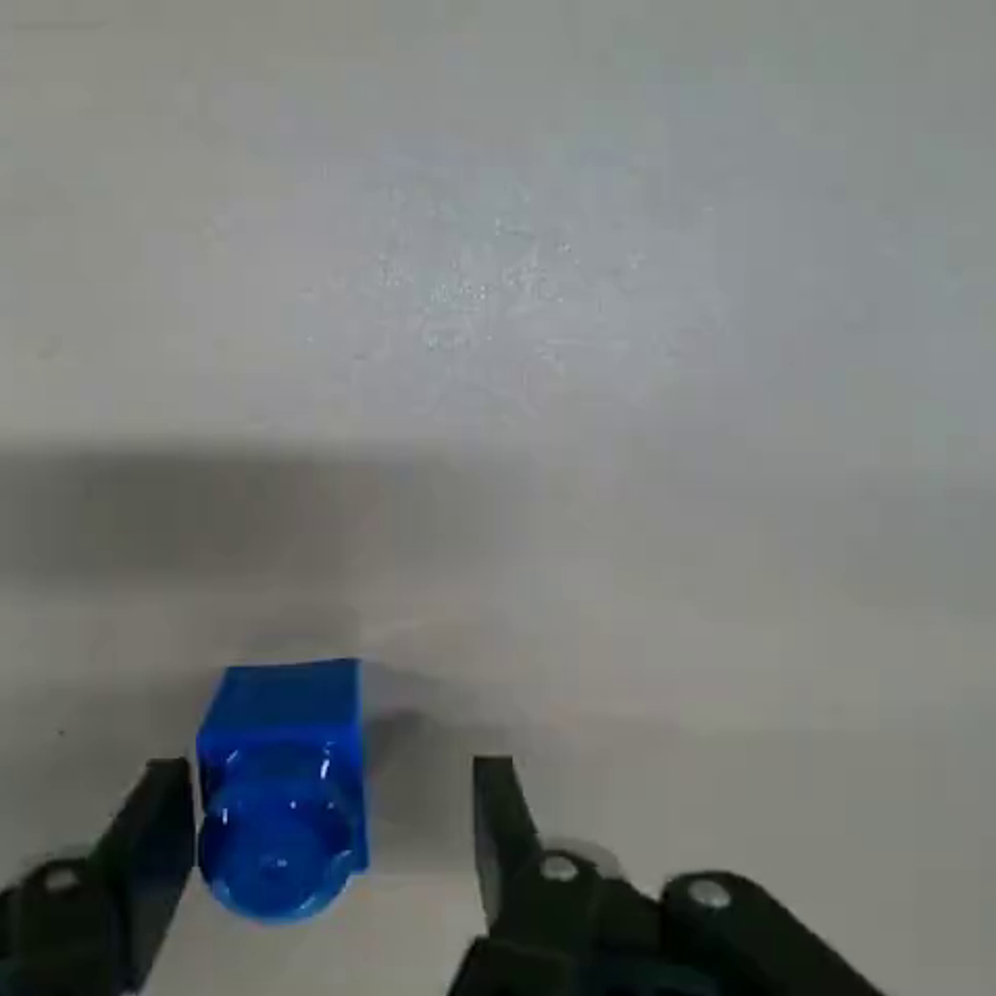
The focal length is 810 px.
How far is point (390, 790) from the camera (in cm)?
18.7
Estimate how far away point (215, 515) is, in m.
0.177
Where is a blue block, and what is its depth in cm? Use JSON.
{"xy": [280, 792], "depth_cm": 13.2}
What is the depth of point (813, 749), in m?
0.190
